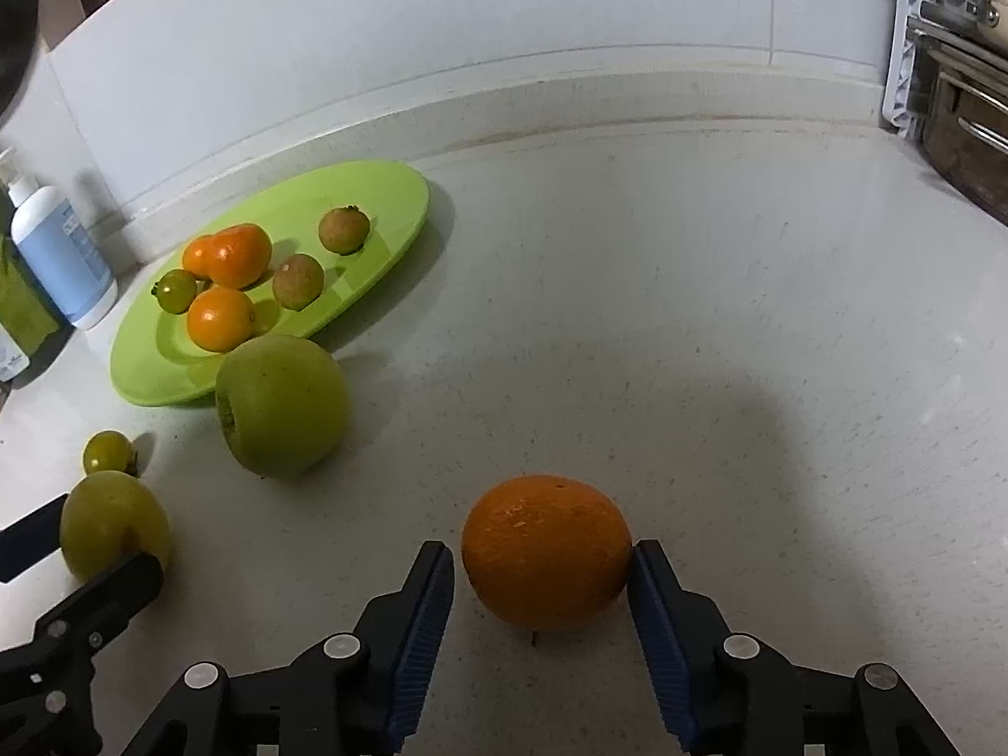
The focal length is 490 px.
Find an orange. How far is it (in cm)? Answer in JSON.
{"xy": [543, 542], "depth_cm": 10.2}
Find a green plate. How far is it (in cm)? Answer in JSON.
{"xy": [157, 366], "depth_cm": 20.5}
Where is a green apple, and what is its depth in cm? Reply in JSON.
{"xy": [282, 387], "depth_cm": 13.6}
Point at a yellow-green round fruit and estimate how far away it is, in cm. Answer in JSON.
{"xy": [122, 456], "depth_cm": 16.7}
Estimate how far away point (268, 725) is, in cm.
6.1
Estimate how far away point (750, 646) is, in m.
0.07
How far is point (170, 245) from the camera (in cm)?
32.7
